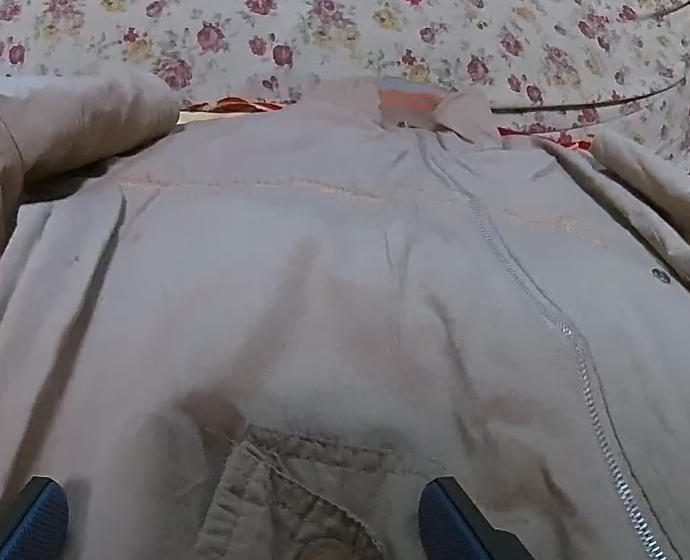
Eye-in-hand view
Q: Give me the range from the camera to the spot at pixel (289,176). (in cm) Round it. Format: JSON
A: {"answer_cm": 25}
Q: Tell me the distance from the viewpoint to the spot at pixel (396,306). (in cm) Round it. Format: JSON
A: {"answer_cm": 17}
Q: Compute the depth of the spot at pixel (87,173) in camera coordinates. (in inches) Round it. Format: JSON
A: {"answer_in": 9}
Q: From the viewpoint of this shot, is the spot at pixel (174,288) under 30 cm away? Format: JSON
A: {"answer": true}
